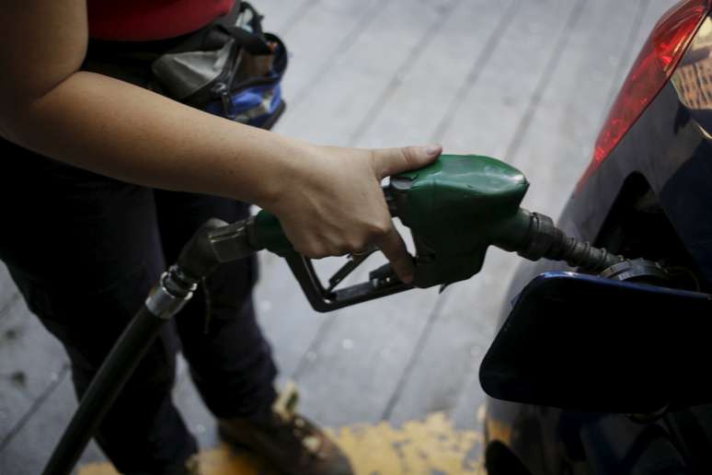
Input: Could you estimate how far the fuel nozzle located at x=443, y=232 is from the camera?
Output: I'd estimate 930 millimetres.
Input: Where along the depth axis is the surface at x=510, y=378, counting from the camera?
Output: About 929 millimetres.
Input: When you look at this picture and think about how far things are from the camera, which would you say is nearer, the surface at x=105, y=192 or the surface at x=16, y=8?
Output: Looks like the surface at x=16, y=8.
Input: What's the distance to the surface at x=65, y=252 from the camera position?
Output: The camera is 1058 millimetres from the surface at x=65, y=252.
